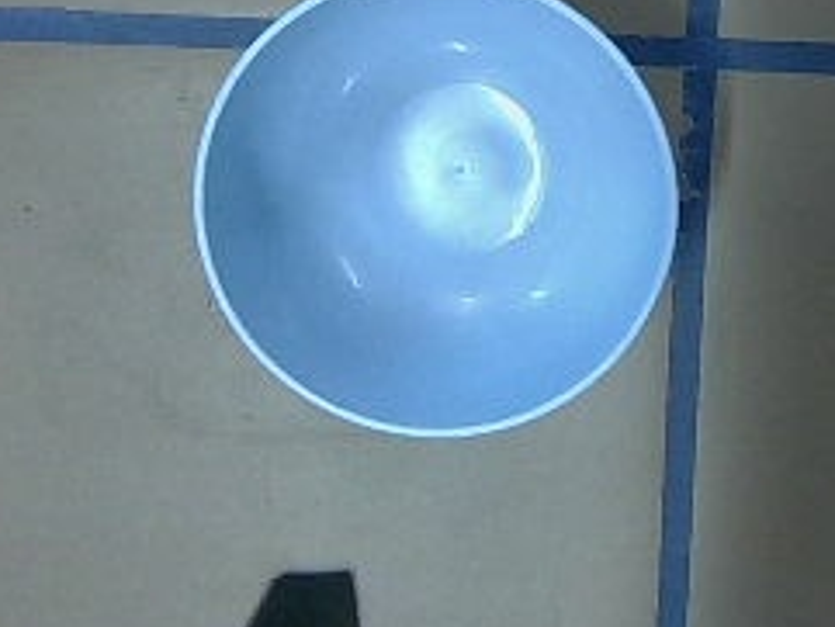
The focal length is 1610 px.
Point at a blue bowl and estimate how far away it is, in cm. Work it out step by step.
Position in the image: (434, 192)
Opposite edges: (195, 200), (673, 200)
Span in the image = 673 - 195 = 478 px
Actual span ~ 13.4 cm
Distance = focal length * actual span / span in the image = 1610 * 13.4 / 478 = 45.1 cm
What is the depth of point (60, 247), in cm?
51.0
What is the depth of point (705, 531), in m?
0.521
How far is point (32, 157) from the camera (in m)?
0.506
